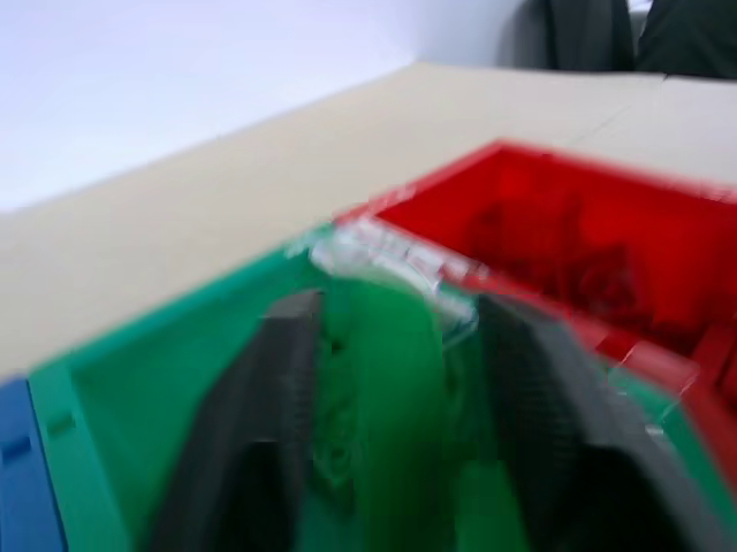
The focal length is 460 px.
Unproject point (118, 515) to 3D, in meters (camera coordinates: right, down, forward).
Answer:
(-0.057, 0.055, 0.101)

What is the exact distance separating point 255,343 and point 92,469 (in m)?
0.074

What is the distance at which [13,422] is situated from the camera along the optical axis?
125mm

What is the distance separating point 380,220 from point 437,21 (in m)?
0.702

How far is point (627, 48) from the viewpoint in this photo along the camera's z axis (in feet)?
2.966

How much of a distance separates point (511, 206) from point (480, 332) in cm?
18.4

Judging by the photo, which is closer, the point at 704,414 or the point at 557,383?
the point at 557,383

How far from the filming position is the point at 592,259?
22.2 centimetres

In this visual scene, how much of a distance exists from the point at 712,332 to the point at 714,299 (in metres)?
0.015

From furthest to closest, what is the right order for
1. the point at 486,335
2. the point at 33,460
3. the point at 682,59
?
the point at 682,59 > the point at 33,460 > the point at 486,335

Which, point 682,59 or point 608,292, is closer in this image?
point 608,292

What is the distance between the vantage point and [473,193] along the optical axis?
9.94 inches

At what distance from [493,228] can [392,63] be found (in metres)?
0.573

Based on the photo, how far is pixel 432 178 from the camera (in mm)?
234

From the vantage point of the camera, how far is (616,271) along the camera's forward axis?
0.214m

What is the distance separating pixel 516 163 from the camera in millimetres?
251

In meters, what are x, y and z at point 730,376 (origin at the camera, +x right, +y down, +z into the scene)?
(0.141, 0.040, 0.172)

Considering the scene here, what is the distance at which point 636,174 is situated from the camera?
20.8cm

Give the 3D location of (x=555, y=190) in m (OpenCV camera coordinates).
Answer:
(0.098, -0.044, 0.234)

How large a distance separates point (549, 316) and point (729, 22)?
100.5cm

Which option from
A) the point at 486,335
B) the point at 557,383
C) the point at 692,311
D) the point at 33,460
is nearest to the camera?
the point at 557,383

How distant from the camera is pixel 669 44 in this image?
831 mm

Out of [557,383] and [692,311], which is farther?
[692,311]
